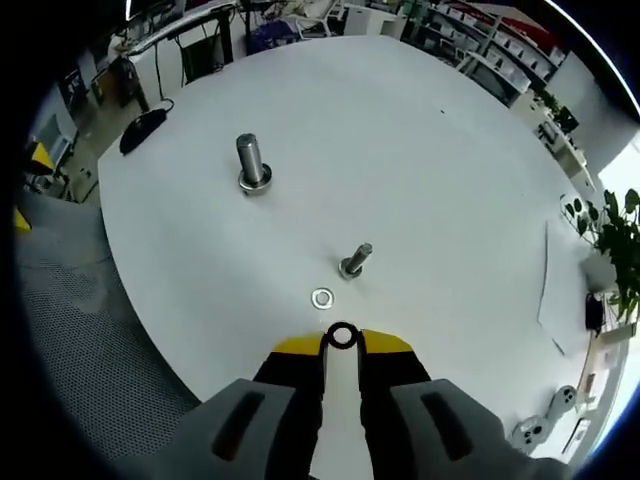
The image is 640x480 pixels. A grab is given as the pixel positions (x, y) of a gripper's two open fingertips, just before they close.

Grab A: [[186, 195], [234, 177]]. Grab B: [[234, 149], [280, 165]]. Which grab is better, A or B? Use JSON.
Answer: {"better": "B", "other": "misses"}

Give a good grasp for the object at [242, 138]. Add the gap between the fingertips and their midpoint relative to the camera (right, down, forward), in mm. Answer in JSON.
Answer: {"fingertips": [[232, 173], [271, 158]], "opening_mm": 40, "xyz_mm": [-75, -69, 180]}

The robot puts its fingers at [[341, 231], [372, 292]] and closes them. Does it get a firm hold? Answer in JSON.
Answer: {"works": true}

